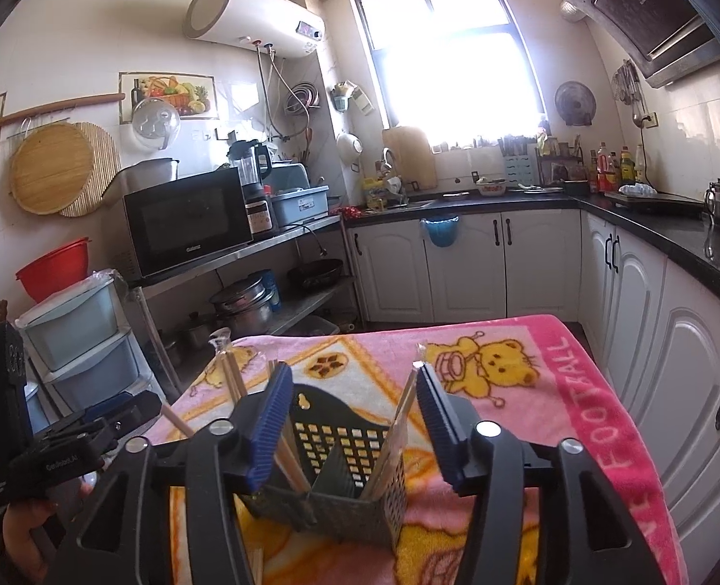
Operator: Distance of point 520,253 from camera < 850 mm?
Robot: No
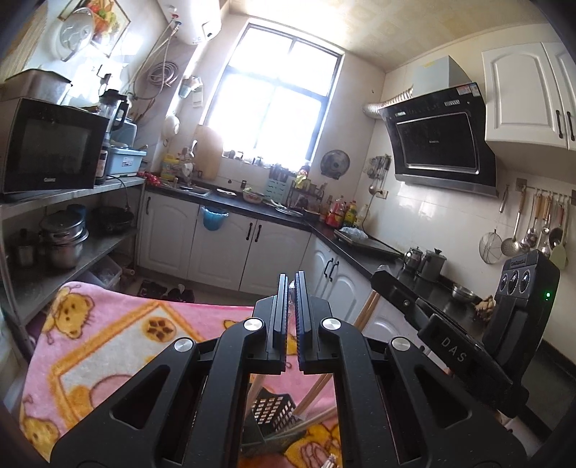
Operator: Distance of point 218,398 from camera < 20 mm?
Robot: No
